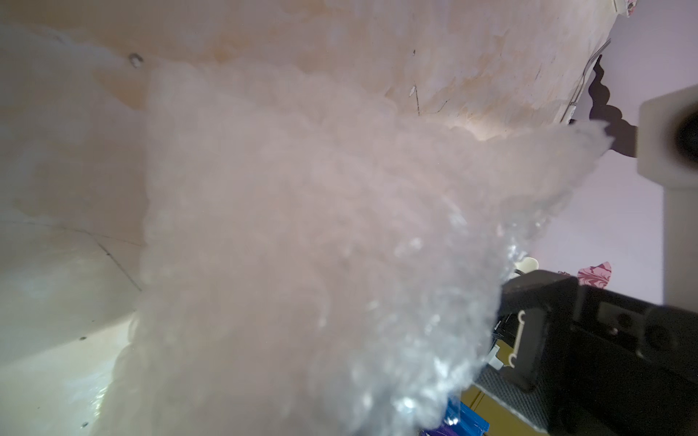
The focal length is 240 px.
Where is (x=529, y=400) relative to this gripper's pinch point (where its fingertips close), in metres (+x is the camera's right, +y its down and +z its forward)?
(0.080, 0.030, 0.015)

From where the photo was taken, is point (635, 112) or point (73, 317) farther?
point (635, 112)

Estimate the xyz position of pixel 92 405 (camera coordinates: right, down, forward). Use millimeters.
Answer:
(-114, 81, 108)

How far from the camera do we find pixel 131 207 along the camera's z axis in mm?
88

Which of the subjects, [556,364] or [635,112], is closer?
[556,364]

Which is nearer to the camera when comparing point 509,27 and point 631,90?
point 509,27

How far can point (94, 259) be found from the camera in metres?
0.087

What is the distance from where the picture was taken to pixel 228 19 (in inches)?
3.33

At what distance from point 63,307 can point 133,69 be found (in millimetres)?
83

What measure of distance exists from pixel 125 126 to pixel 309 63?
0.072 metres

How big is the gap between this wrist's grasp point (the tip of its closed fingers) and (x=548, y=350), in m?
0.093

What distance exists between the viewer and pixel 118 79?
74mm

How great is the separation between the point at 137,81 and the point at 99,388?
0.404 feet

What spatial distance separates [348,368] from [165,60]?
0.107m

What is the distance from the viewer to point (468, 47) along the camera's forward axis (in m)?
0.181

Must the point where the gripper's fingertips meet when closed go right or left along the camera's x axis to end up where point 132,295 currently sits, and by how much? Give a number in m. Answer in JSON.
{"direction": "left", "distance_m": 0.090}

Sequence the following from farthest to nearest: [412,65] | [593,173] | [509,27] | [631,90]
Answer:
[593,173], [631,90], [509,27], [412,65]

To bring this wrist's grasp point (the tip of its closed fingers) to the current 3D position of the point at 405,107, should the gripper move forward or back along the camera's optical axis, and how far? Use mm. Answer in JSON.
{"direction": "forward", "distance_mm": 66}

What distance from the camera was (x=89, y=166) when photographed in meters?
0.077

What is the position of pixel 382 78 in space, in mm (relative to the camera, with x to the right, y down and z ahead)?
(18, -71, 139)

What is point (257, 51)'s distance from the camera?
0.094 metres

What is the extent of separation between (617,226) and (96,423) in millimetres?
812

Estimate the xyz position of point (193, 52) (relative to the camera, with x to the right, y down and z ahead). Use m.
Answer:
(-0.053, -0.050, 0.082)

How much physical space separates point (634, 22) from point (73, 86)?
78.4cm

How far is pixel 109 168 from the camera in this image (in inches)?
3.16

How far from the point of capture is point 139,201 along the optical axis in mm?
89

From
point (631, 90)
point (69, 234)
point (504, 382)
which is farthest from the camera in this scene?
point (631, 90)
